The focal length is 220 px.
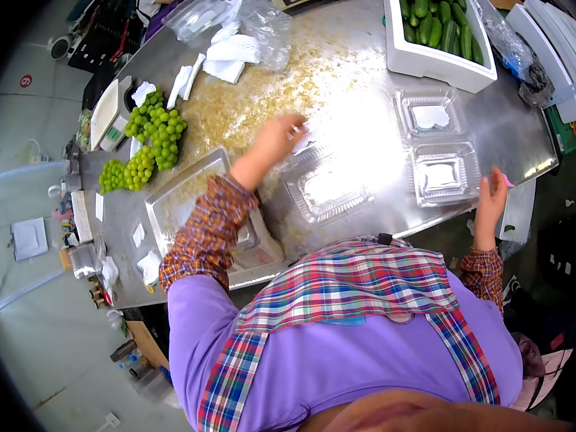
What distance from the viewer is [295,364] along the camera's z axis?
6.56 inches

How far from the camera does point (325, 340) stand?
18.4cm

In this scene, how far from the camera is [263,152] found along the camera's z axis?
0.350 metres

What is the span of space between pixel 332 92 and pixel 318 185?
0.803 feet

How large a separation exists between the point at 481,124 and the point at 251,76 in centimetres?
64.2

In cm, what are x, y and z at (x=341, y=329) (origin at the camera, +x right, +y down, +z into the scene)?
(5.1, 11.1, 19.1)

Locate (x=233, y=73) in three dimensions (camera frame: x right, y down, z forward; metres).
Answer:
(-0.166, -0.409, 0.527)

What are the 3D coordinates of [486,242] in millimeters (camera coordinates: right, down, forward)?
(367, 48, 285)

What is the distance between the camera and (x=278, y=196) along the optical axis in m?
0.562

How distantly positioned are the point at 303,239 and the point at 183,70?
65.0 centimetres

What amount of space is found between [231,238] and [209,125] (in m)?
0.406

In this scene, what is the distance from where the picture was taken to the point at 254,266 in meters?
0.581

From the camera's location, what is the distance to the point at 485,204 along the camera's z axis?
28.8 centimetres

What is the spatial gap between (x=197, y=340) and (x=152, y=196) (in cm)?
50.9

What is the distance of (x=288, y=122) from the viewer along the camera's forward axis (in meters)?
0.358

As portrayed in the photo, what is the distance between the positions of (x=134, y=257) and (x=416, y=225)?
1.056 metres

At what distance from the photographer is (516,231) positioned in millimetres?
667

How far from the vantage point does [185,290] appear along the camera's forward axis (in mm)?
260
